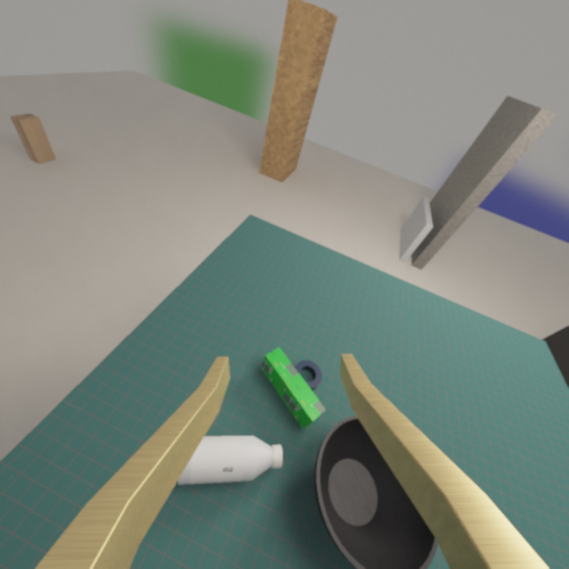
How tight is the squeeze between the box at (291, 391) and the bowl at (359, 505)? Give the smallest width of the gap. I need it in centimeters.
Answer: 2.9
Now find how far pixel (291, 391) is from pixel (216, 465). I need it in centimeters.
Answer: 15.2
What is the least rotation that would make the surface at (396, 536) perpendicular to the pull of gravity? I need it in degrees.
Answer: 57
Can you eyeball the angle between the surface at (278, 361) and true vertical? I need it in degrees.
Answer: 90
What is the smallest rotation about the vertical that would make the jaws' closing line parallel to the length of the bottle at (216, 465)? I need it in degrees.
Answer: 3
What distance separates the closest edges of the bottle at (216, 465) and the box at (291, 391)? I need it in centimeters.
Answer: 5.7
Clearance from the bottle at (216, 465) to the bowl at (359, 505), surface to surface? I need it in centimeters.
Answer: 4.8
